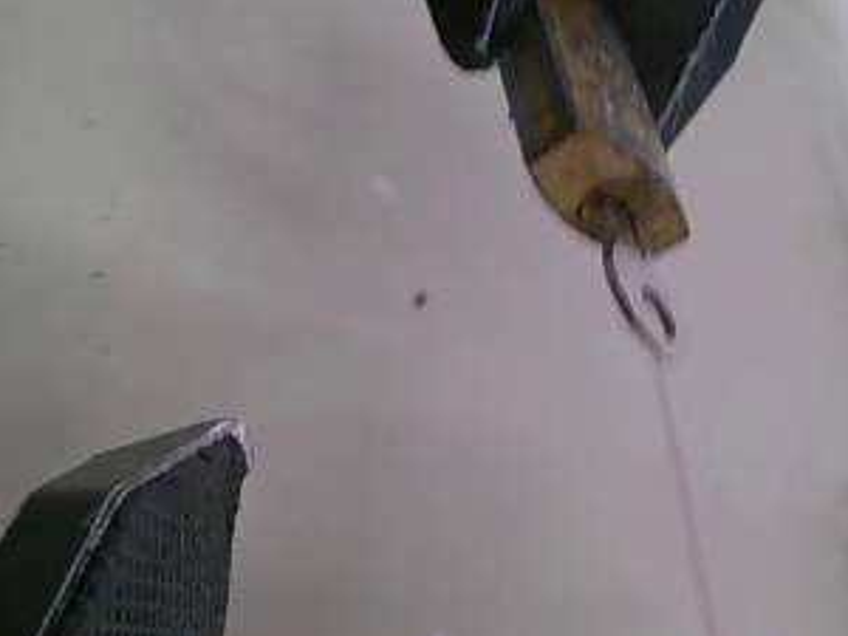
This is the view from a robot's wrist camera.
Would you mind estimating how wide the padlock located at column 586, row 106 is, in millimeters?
13 millimeters
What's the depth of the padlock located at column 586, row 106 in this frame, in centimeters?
10.8 centimeters
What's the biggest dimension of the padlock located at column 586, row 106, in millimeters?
28 millimeters
